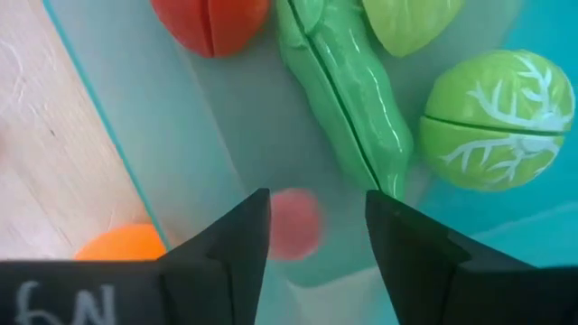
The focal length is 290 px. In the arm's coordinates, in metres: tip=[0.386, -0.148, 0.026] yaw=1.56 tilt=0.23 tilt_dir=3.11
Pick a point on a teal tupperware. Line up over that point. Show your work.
Teal tupperware: at (211, 125)
Going straight down, the gripper lands at: (309, 188)
Offset right in the picture ≈ -0.047 m
Offset up in the picture ≈ 0.030 m
Picture right, in the arm's axes = (cos(yaw), sin(yaw)) = (cos(1.56), sin(1.56)) = (0.011, 1.000)
Picture up, in the arm's axes = (-sin(yaw), cos(yaw)) = (-1.000, 0.011)
Move = offset right × picture right + offset up × picture up = -0.047 × (0.011, 1.000) + 0.030 × (-1.000, 0.011) = (-0.031, -0.047) m
New position = tip + move = (0.386, -0.148) + (-0.031, -0.047) = (0.355, -0.195) m
Distance to move = √((-0.031)² + (-0.047)²) = 0.056 m
Lined up already (within 0.02 m)? 0.056 ≥ 0.02, so no
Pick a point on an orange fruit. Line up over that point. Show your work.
Orange fruit: at (131, 243)
Going straight down, the gripper lands at: (309, 188)
Offset right in the picture ≈ -0.076 m
Offset up in the picture ≈ -0.018 m
Picture right, in the arm's axes = (cos(yaw), sin(yaw)) = (cos(1.56), sin(1.56)) = (0.011, 1.000)
Picture up, in the arm's axes = (-sin(yaw), cos(yaw)) = (-1.000, 0.011)
Move = offset right × picture right + offset up × picture up = -0.076 × (0.011, 1.000) + (-0.018) × (-1.000, 0.011) = (0.017, -0.076) m
New position = tip + move = (0.386, -0.148) + (0.017, -0.076) = (0.403, -0.224) m
Distance to move = √(0.017² + (-0.076)²) = 0.078 m
Lined up already (within 0.02 m)? 0.078 ≥ 0.02, so no
